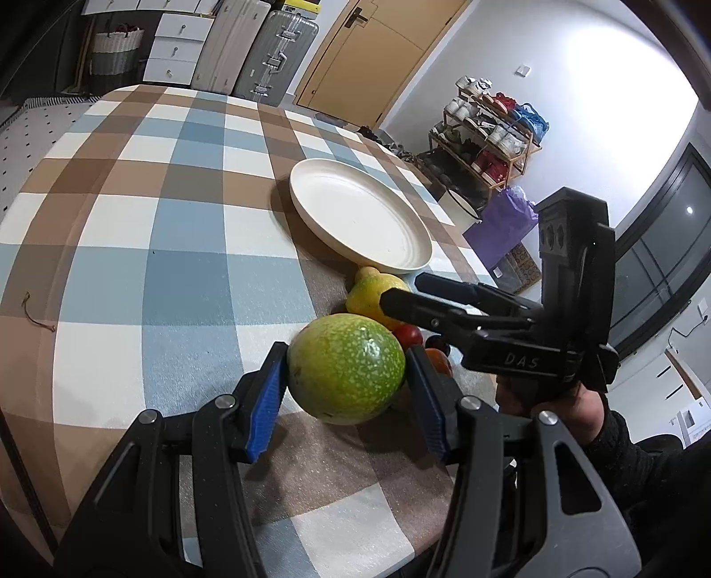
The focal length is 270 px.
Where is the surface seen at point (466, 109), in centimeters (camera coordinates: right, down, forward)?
(84.3, -120.1, 153.8)

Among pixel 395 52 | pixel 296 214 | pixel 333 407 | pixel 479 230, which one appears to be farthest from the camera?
pixel 395 52

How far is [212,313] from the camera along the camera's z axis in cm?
19.0

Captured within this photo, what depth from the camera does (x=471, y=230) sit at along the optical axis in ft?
5.254

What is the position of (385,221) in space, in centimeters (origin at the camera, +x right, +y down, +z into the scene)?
(5.8, -8.8, 40.9)

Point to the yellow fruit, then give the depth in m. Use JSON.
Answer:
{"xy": [369, 296], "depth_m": 0.229}

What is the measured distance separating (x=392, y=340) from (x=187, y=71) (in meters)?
2.120

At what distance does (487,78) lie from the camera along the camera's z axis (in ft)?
5.415

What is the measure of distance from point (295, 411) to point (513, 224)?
1653 millimetres

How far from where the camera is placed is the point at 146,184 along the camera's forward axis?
223mm

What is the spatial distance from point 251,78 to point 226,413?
2.104 meters

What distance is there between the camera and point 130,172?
218 millimetres

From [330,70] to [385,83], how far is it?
598 mm

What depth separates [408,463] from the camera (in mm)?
185

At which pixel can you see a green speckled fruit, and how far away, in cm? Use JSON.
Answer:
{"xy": [347, 365], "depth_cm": 9.6}

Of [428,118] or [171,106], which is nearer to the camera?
[171,106]

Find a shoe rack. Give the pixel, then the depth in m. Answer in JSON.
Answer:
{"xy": [482, 137], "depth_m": 1.484}

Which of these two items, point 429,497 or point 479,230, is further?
point 479,230

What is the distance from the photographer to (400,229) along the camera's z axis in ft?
1.366

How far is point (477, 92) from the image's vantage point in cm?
145.4
